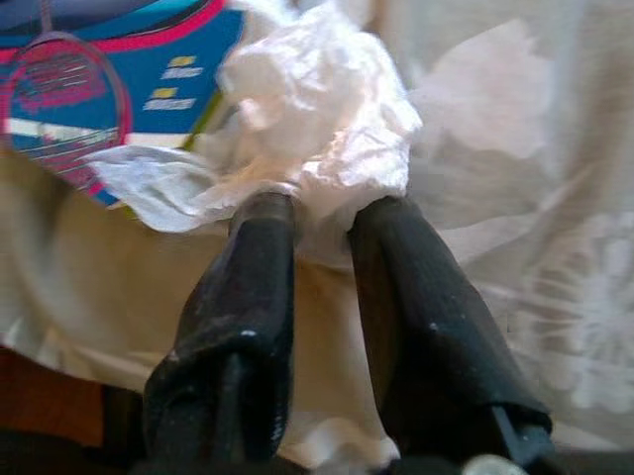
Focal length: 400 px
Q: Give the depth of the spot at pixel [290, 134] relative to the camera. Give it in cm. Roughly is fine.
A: I'd estimate 10 cm.
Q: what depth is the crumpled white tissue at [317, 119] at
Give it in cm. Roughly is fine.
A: 10 cm from the camera.
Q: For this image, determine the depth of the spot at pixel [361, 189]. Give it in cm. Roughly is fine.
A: Close to 9 cm.
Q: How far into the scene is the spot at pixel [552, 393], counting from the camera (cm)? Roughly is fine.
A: 11 cm.
